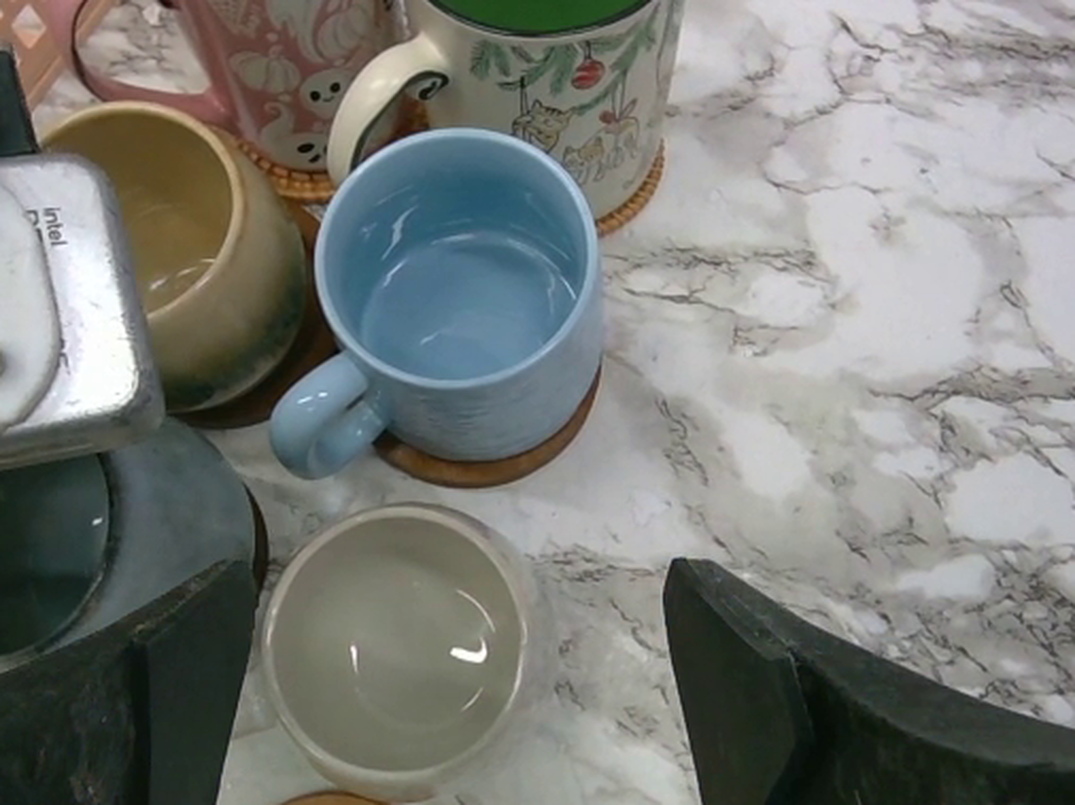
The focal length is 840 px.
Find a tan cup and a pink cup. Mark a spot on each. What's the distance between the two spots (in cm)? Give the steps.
Tan cup: at (230, 264), depth ≈ 26.9 cm
Pink cup: at (287, 30), depth ≈ 29.0 cm
Difference across the image ≈ 8.8 cm
Depth difference = 29.0 - 26.9 = 2.1 cm
Distance = √(difference across the image² + depth difference²) = √(8.8² + 2.1²) = 9.0 cm
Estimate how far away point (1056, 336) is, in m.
0.357
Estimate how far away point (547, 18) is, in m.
0.261
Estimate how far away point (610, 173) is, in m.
0.337
